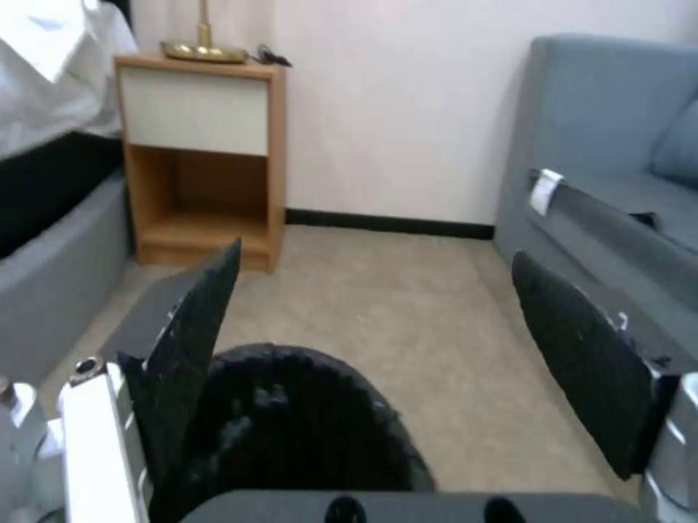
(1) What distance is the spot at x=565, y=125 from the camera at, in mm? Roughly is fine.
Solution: approximately 1139 millimetres
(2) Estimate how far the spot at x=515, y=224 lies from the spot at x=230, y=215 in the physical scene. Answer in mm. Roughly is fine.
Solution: approximately 959 millimetres
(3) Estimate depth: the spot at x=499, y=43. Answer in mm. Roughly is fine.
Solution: approximately 1202 millimetres
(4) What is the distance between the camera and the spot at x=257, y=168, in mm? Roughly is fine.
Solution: approximately 1257 millimetres
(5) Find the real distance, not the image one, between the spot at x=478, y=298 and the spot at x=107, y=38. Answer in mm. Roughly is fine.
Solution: approximately 1199 millimetres
